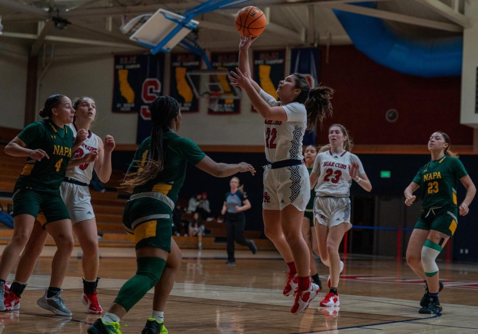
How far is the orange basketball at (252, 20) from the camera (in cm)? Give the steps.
Opposite edges: (234, 21), (266, 21)
Actual size ≈ 29.8 cm
Size in pixels = 266 − 234 = 32 px
Focal length ≈ 650 px
Depth = focal length × actual size ÷ size in pixels = 650 × 29.8 ÷ 32 = 605.3 cm
